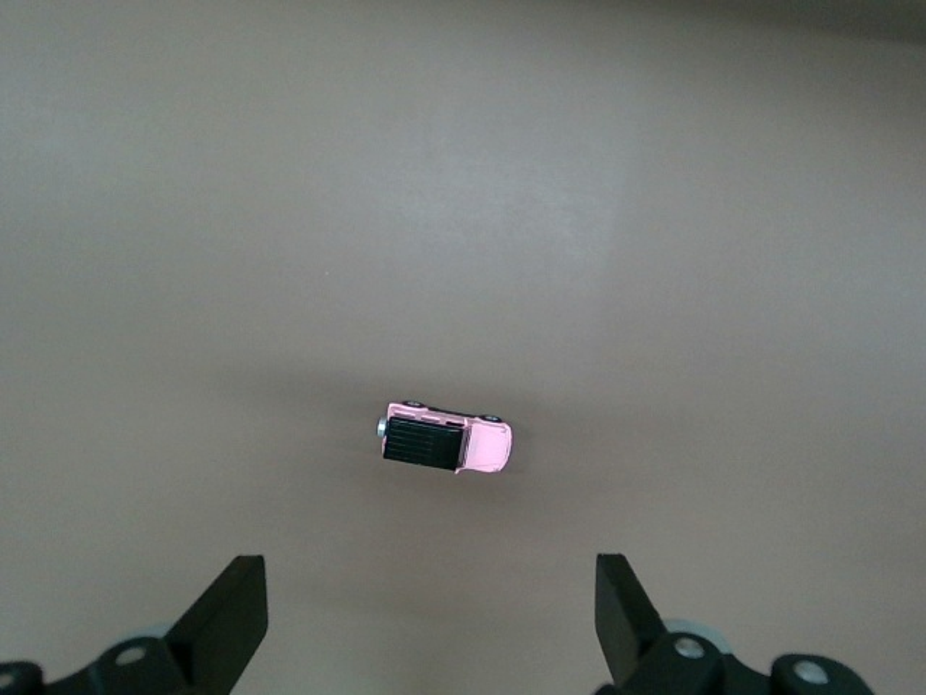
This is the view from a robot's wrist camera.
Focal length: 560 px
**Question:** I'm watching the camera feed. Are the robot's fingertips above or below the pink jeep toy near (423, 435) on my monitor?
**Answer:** below

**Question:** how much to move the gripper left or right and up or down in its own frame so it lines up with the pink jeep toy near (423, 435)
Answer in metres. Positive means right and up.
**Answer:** (-0.032, -0.046)

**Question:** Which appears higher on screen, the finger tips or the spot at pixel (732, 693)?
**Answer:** the finger tips

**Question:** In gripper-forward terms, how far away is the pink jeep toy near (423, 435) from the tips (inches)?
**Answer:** 14.2

